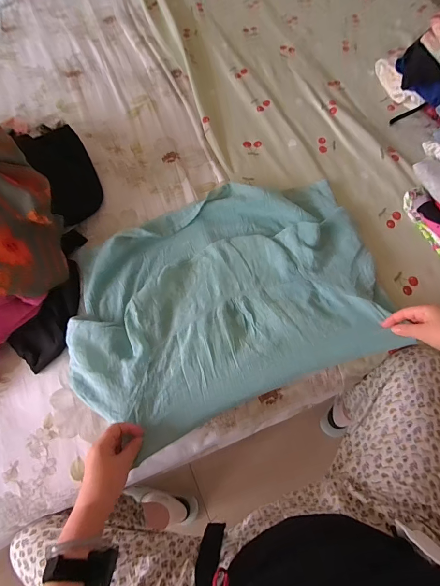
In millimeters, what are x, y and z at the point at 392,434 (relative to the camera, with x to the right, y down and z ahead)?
(275, 226, 511)

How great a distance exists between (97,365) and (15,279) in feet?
0.693

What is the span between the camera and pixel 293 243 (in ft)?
2.126

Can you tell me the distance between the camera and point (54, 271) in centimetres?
64.3

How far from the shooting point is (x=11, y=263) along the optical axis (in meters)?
0.578

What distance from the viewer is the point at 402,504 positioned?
0.451 meters

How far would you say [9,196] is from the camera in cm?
59.1

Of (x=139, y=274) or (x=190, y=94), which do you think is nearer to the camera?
(x=139, y=274)

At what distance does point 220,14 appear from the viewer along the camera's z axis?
107.6 centimetres

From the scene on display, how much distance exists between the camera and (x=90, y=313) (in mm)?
631

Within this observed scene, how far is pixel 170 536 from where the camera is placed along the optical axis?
0.506 meters

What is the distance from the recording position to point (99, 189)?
77.0cm

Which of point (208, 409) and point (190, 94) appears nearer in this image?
point (208, 409)

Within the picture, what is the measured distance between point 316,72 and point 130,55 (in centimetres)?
51.2

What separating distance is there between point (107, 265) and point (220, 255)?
0.716ft

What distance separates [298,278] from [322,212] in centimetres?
17.3

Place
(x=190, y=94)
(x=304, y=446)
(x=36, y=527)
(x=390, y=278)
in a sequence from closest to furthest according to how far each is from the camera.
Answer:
(x=36, y=527) < (x=390, y=278) < (x=190, y=94) < (x=304, y=446)

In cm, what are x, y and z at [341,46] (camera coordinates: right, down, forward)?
(34.6, -69.6, 99.6)

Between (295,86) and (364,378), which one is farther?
(295,86)

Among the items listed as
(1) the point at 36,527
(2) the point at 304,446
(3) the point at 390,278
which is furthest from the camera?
(2) the point at 304,446

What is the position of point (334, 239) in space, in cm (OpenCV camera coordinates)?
(22.7, -10.3, 66.7)

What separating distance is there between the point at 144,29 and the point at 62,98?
13.11 inches

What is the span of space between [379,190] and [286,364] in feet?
1.514
